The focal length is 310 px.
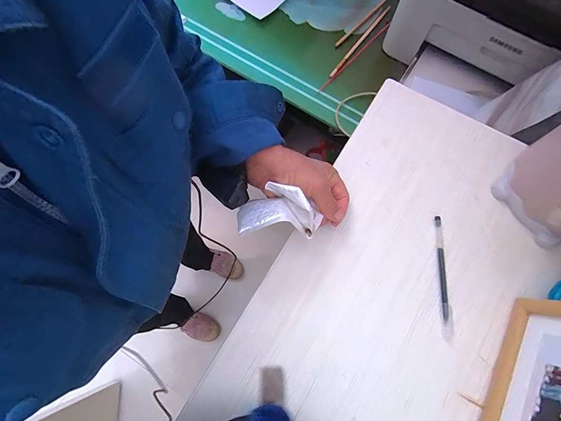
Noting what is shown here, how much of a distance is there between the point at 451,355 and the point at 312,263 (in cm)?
18.8

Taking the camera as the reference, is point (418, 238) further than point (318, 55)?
No

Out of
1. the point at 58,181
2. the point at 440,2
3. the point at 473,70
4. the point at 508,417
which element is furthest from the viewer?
the point at 473,70

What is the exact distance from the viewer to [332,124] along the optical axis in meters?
0.629

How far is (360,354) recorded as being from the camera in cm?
35.9

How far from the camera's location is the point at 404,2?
0.582m

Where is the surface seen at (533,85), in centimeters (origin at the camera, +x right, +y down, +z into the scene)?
(38.9, -19.2, 47.8)

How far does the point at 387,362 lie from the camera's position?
358 mm

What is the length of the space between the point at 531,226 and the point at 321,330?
0.290 metres

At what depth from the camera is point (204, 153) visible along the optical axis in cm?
35.9

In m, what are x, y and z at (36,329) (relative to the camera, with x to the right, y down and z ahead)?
(-0.137, 0.067, 0.175)

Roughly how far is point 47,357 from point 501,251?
18.13 inches

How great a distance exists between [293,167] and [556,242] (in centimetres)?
33.4

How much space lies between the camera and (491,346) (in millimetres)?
359

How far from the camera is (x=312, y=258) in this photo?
0.381 metres

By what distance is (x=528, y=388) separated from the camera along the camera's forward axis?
0.318m

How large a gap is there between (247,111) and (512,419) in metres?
0.424

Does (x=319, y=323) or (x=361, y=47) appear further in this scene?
(x=361, y=47)

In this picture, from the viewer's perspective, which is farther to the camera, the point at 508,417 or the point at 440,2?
the point at 440,2

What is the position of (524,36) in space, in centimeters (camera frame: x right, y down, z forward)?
(38.7, -27.7, 49.6)

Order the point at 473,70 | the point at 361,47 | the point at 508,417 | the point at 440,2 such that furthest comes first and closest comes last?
the point at 361,47 → the point at 473,70 → the point at 440,2 → the point at 508,417

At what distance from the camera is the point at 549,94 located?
17.23 inches

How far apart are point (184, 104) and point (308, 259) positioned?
0.222m
